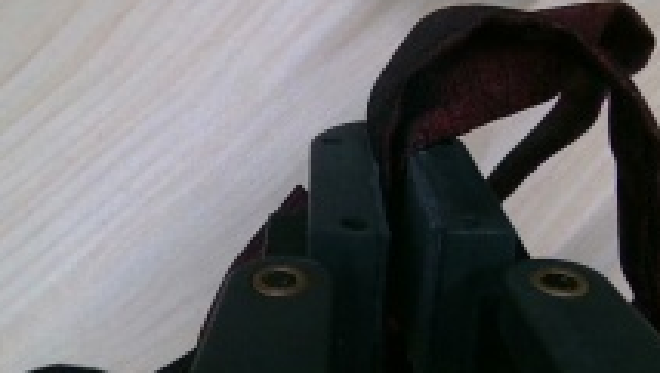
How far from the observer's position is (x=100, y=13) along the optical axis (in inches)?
8.44

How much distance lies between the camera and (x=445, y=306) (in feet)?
0.28

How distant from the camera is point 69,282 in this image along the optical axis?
0.640 feet

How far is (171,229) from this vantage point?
196 mm

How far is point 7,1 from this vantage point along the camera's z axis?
0.717ft

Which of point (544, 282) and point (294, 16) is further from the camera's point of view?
point (294, 16)

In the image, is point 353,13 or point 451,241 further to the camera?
point 353,13

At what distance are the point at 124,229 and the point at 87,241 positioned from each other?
0.46 inches

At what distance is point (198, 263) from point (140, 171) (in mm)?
34

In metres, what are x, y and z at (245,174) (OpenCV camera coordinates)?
(-0.025, -0.004, 0.198)

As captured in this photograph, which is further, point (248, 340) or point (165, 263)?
point (165, 263)

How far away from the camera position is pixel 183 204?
0.20 metres

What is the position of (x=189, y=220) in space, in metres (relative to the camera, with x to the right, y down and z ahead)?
(-0.041, 0.010, 0.196)

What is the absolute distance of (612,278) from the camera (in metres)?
0.18

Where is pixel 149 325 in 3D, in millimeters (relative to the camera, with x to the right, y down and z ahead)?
(-51, 39, 190)

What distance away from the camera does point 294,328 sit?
0.07 metres

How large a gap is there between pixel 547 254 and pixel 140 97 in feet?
0.42

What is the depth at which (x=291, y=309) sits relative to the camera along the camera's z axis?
0.07 meters

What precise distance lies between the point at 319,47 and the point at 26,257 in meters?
0.11

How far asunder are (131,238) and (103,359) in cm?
3.5
